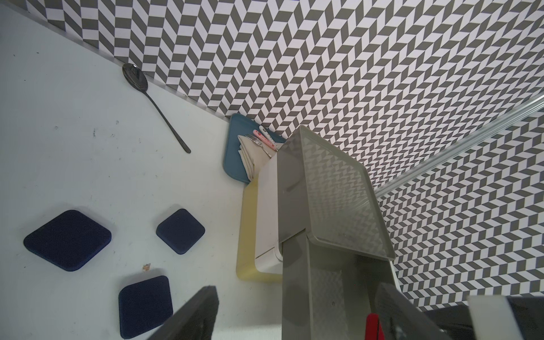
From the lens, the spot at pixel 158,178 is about 0.35 m away.
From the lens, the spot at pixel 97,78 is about 0.36 m away.
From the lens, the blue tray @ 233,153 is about 0.48 m away.
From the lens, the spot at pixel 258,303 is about 0.37 m away.
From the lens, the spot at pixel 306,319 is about 0.21 m away.
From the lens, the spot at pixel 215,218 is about 0.38 m away.
